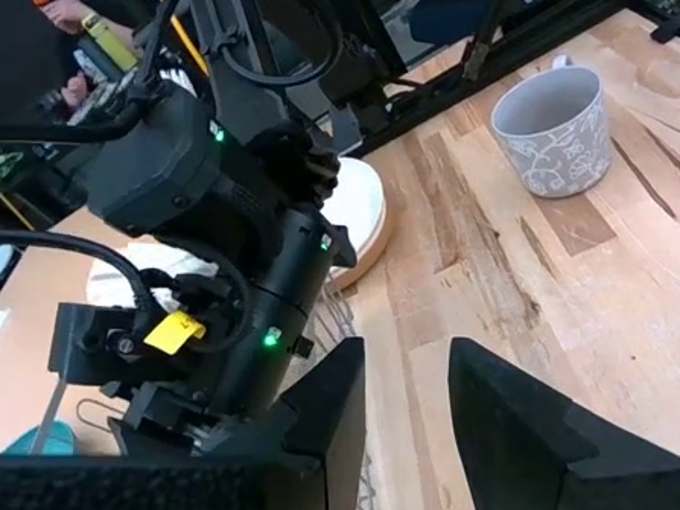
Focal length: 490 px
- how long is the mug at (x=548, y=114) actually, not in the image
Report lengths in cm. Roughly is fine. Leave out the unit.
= 13
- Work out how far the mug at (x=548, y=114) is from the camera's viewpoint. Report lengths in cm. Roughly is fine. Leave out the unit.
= 53
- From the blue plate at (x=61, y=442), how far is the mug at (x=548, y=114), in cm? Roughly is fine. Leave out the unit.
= 76
